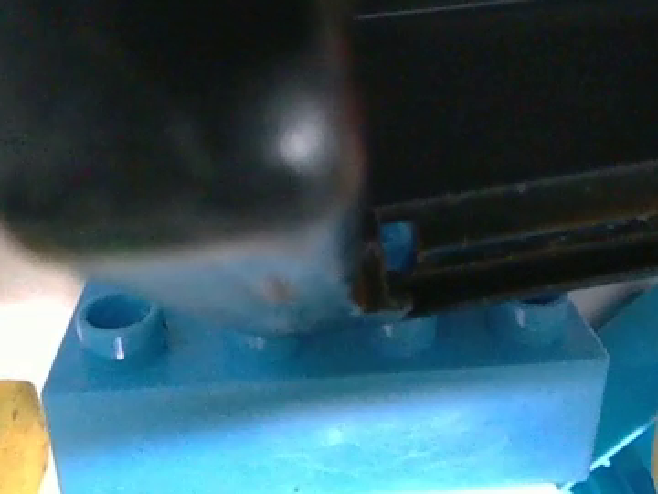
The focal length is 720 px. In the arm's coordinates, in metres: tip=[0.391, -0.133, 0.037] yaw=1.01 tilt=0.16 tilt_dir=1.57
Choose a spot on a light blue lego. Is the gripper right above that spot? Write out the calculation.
Light blue lego: pixel (178, 414)
Spot straight below the gripper: (352, 422)
Offset right in the image ≈ -0.020 m
Offset up in the image ≈ 0.012 m
Image right, in the arm's axes = (cos(yaw), sin(yaw)) = (cos(1.01), sin(1.01)) = (0.532, 0.847)
Image up, in the arm's axes = (-sin(yaw), cos(yaw)) = (-0.847, 0.532)
Move = offset right × image right + offset up × image up = -0.020 × (0.532, 0.847) + 0.012 × (-0.847, 0.532) = (-0.021, -0.011) m
Goal = tip + move = (0.391, -0.133) + (-0.021, -0.011) = (0.370, -0.144) m
Length of the move = √((-0.021)² + (-0.011)²) = 0.024 m
Lined up (within 0.02 m)? 0.024 ≥ 0.02, so no
